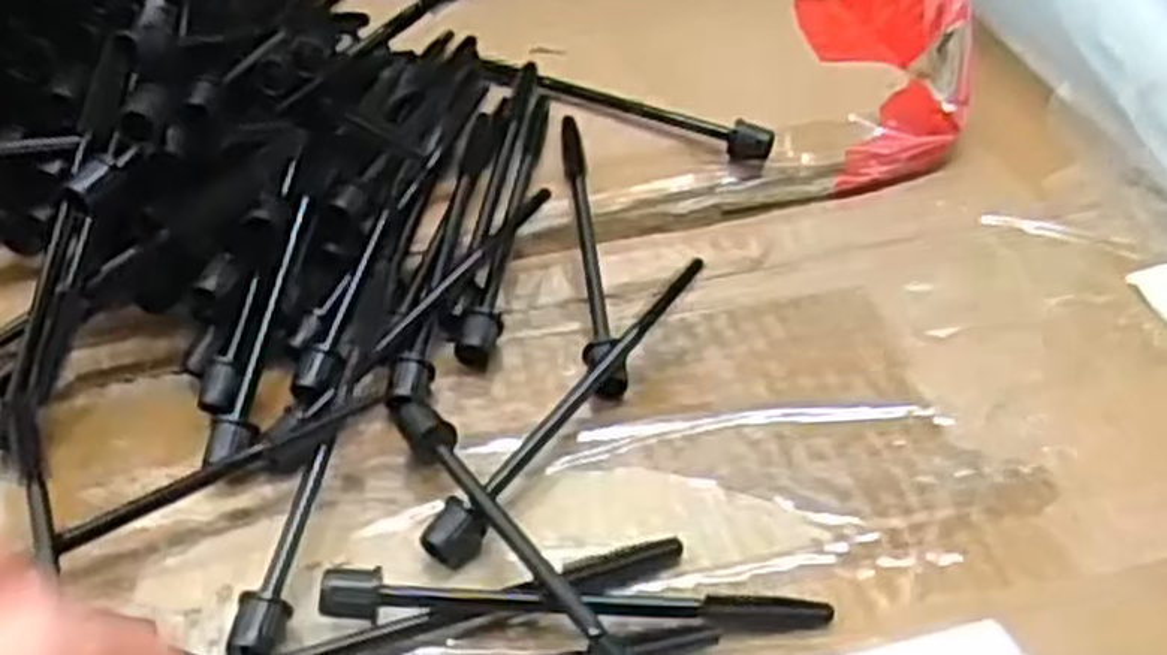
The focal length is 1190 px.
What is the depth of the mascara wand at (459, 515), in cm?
27.9
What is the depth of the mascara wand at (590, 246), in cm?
31.5
